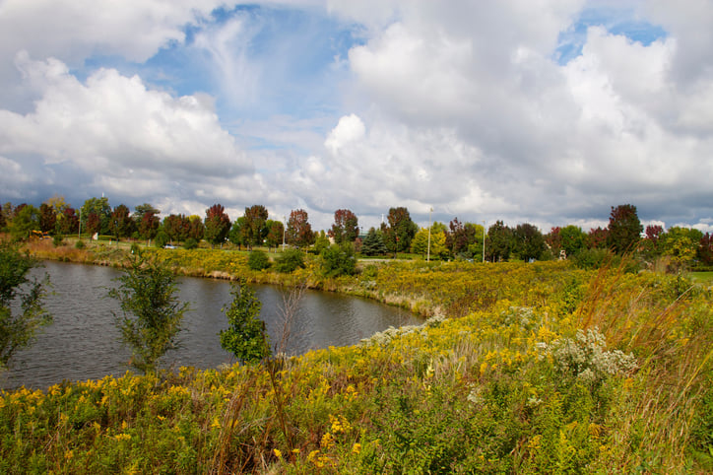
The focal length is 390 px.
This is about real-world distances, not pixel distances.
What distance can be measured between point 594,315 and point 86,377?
10.2m

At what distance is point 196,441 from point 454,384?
97.8 inches

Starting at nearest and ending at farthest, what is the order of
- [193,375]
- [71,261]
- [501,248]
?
[193,375]
[71,261]
[501,248]

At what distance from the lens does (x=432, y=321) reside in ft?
34.4

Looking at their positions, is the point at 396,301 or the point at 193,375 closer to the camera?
the point at 193,375

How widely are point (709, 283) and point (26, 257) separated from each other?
21006 mm

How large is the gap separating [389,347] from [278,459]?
3.58m

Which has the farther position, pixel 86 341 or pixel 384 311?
pixel 384 311

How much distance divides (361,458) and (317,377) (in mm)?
3438

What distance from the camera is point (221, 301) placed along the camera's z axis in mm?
20109

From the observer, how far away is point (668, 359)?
421 cm

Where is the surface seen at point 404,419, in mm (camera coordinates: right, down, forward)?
(281, 1068, 2283)

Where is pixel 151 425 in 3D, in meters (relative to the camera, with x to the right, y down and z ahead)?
(-1.93, 1.76, 3.65)

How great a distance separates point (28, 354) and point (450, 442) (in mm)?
11996

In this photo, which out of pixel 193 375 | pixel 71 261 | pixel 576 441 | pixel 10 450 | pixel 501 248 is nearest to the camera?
pixel 576 441

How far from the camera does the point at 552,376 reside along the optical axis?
368 cm

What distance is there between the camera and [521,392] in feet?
10.9

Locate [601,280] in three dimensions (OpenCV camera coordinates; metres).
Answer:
(3.18, 0.56, 5.05)

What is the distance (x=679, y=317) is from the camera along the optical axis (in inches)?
215

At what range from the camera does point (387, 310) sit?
2098 centimetres

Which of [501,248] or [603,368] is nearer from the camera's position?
[603,368]

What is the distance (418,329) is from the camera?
8836 mm

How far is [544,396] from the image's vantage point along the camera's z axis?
3.08 meters
